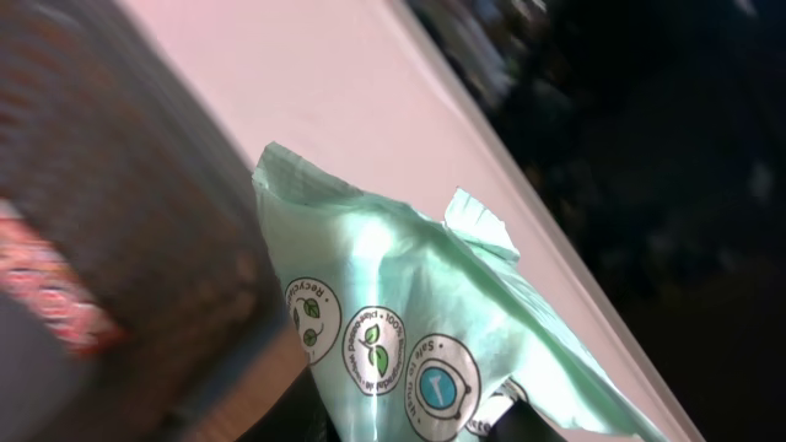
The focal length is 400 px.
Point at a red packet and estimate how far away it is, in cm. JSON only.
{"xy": [50, 289], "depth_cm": 34.7}
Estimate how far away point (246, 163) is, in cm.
28.5
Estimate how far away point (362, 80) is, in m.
0.574
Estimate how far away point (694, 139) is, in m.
0.579
